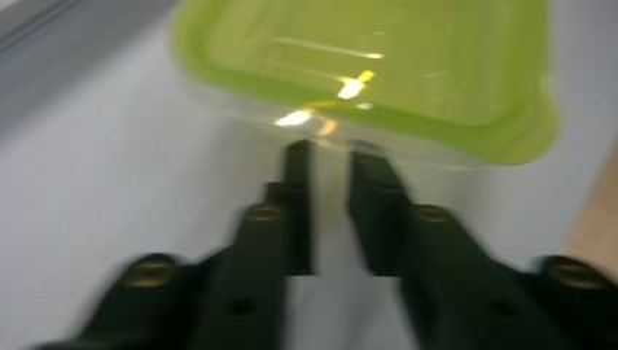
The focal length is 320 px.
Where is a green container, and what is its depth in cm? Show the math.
Location: (405, 76)
Endpoints: (200, 82), (548, 82)
Span in the image = 548 - 200 = 348 px
True span ~ 16.3 cm
Depth = focal length * true span / span in the image = 320 * 16.3 / 348 = 15.0 cm
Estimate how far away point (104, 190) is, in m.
0.128
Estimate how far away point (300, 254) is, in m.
0.081
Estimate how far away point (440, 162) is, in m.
0.125
